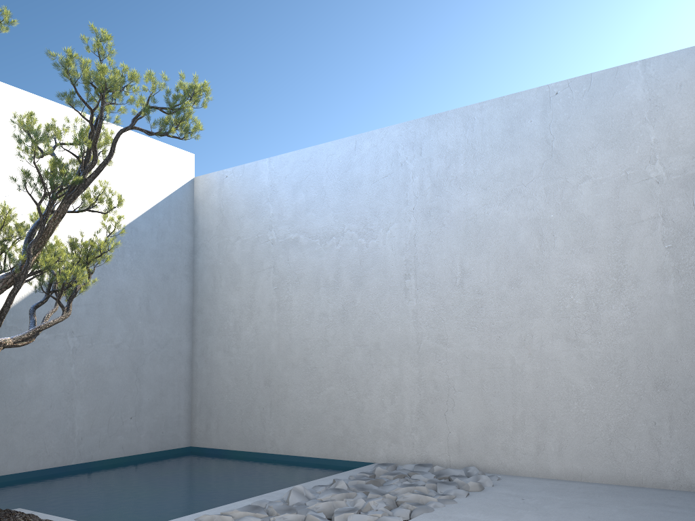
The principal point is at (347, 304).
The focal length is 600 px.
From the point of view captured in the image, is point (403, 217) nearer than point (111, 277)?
Yes

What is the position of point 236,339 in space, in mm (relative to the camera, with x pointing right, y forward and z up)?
(-1062, 5745, -340)

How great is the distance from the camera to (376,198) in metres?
5.00

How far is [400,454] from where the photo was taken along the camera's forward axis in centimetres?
469

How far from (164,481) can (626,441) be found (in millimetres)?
3202

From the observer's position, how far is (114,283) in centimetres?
537

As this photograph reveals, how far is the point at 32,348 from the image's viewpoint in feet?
15.5

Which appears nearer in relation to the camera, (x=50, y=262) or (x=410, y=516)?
(x=50, y=262)

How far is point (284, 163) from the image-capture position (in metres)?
5.59

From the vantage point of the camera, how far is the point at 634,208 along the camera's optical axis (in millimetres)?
3895

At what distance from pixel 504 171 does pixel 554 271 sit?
0.83 meters

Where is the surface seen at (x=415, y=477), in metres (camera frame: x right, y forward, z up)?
(0.46, 4.07, -1.17)

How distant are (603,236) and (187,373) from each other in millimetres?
4031

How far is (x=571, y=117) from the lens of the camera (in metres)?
4.17

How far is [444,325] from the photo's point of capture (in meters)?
4.57

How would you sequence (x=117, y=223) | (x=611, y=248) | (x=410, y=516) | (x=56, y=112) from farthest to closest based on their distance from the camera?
(x=56, y=112) → (x=611, y=248) → (x=117, y=223) → (x=410, y=516)

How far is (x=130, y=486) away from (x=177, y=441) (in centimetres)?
160

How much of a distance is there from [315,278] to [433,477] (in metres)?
2.06

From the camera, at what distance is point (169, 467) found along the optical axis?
504cm

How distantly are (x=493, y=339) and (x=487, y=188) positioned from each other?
1.12 meters

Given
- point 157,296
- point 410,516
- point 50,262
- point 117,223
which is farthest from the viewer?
point 157,296

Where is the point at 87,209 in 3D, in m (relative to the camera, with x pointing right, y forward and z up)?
(-1.42, 3.28, 0.51)

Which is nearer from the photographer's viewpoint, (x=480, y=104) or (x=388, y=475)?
(x=388, y=475)
